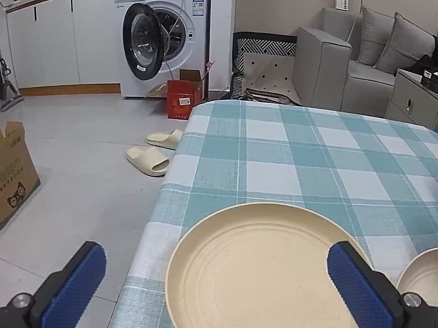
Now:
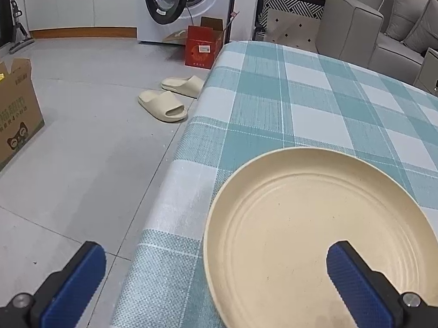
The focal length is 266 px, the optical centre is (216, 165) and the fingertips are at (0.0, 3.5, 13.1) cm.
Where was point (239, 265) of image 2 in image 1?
[195, 298]
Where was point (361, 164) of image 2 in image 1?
[300, 211]
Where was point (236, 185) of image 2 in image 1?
[190, 240]
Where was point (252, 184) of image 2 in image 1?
[204, 238]
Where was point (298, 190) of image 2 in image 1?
[244, 238]
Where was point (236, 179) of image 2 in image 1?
[190, 236]
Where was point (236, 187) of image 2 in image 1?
[191, 241]
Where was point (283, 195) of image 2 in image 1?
[231, 243]
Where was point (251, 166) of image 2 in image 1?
[202, 224]
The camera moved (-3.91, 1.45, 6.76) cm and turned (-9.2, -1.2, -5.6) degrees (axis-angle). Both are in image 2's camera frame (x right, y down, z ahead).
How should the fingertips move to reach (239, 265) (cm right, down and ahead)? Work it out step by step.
Match in image 1: (195, 298)
Lens distortion: too large to triangulate
Depth by eye: about 16.5 cm
Right of the camera: about 1.5 cm
Down from the camera: about 6.5 cm
Offset = (right, down, depth) - fingertips = (1.5, 6.5, 16.5) - (0.0, 3.5, 13.1) = (1.5, 3.0, 3.4) cm
Is that point where the fingertips would close? no
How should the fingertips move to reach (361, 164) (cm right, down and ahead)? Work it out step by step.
Match in image 1: (300, 211)
Lens distortion: too large to triangulate
Depth by eye: about 22.2 cm
Right of the camera: about 13.5 cm
Down from the camera: about -0.2 cm
Offset = (right, down, depth) - fingertips = (13.5, -0.2, 22.2) - (0.0, 3.5, 13.1) = (13.5, -3.7, 9.1) cm
Is that point where the fingertips would close? no
